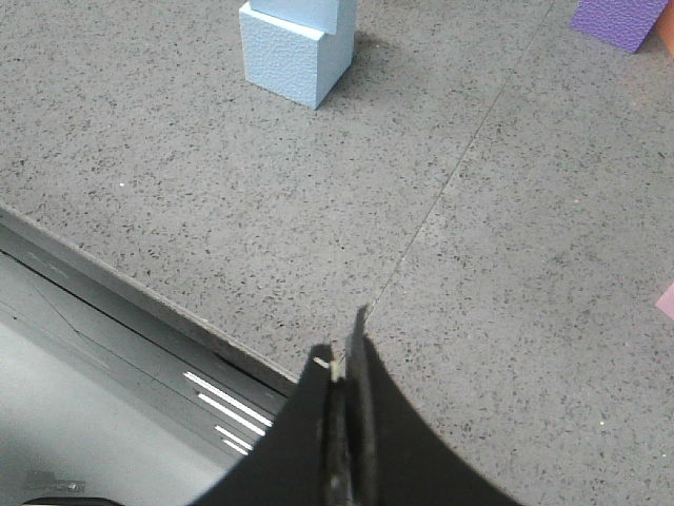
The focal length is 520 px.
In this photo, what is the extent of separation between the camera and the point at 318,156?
14.06 inches

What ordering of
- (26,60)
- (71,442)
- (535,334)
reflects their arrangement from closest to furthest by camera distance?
(535,334) → (26,60) → (71,442)

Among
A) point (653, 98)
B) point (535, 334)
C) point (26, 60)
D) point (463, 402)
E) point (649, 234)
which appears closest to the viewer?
point (463, 402)

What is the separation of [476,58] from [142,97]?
261 mm

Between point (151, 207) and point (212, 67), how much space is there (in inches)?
5.22

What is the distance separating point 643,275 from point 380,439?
30.9cm

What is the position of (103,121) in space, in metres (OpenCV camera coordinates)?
(-0.158, -0.082, 0.360)

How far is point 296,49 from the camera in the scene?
34.4 cm

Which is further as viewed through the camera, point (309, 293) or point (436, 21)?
point (436, 21)

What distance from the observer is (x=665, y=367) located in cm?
29.2

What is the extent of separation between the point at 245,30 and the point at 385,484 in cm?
34.2

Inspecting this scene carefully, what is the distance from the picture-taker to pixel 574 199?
35.2cm

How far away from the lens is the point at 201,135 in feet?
1.180

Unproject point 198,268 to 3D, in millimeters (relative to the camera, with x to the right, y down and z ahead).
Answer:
(-79, 16, 305)

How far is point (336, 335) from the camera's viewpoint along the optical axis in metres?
0.289

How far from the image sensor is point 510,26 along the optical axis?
1.471 feet

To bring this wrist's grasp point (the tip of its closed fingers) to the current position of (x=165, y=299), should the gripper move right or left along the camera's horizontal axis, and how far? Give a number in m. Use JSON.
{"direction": "left", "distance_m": 0.098}

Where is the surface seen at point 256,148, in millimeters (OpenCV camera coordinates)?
(-53, -64, 357)

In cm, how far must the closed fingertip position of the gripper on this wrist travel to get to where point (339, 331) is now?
17.5

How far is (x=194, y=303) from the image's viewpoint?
293 mm

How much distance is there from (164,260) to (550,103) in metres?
0.304

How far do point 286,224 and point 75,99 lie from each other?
0.182m

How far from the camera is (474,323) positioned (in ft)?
0.980

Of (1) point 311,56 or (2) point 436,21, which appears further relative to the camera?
(2) point 436,21

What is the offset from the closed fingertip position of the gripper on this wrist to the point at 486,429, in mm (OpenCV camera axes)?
(75, 65, 151)

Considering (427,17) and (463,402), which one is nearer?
(463,402)

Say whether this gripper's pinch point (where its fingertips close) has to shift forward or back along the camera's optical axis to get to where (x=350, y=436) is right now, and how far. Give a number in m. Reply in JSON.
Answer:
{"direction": "back", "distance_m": 0.019}
